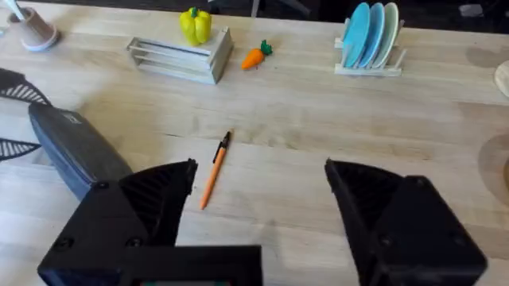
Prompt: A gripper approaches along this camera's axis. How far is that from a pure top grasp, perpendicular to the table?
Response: Around 25 degrees.

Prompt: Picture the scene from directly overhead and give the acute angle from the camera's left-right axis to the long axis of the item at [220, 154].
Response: Around 74 degrees.

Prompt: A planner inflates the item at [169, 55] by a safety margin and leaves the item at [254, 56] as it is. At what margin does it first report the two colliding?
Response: Around 3.2 centimetres.

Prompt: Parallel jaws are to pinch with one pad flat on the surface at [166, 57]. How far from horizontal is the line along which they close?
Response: Around 20 degrees.

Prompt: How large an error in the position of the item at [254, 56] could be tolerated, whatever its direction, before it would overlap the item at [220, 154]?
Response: Around 14.1 centimetres.

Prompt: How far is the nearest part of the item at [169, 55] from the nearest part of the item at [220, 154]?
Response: Around 11.1 centimetres.

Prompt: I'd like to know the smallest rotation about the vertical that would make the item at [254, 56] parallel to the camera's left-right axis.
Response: Around 43 degrees.

